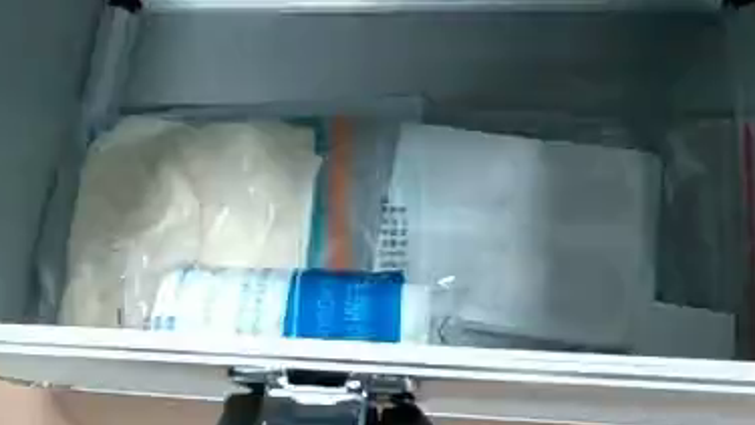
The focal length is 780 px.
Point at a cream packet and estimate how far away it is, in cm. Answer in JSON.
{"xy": [186, 226], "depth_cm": 25.9}
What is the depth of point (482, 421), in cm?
24.1
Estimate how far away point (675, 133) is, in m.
0.265
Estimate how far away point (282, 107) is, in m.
0.282
